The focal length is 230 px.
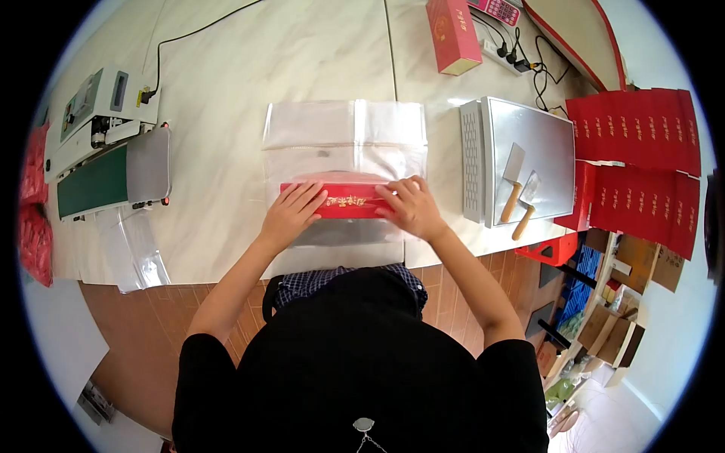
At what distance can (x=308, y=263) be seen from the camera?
569 millimetres

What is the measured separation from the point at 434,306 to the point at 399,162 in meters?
1.325

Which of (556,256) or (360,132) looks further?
(556,256)

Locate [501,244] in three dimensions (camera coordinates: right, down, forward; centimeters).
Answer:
(44.6, 5.6, 70.1)

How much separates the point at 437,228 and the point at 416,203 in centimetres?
5.8

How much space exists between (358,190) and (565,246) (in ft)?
4.850

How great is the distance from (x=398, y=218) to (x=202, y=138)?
0.525 m

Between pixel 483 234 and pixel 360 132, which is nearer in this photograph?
pixel 360 132

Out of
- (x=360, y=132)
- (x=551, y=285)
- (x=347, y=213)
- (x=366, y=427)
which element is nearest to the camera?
(x=366, y=427)

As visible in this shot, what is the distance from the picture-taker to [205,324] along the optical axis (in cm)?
27.4

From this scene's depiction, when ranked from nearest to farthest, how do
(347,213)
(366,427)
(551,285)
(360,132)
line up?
(366,427), (347,213), (360,132), (551,285)

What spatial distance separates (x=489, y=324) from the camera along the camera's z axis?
1.073ft

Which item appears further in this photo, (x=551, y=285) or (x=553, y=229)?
(x=551, y=285)

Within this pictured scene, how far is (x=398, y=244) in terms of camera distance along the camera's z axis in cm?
61.7

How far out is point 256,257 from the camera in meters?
0.366

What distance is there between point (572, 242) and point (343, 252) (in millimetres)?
1525

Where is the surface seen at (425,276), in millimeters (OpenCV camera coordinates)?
(388, 346, 1592)

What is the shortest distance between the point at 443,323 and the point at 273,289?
1.427 m

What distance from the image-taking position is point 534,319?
2.041 m

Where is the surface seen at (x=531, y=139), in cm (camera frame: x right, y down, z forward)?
(42.0, -23.2, 46.8)

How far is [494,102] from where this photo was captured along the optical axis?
42.4 centimetres

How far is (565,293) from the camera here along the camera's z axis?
6.017 feet

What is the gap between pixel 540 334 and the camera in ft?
6.942
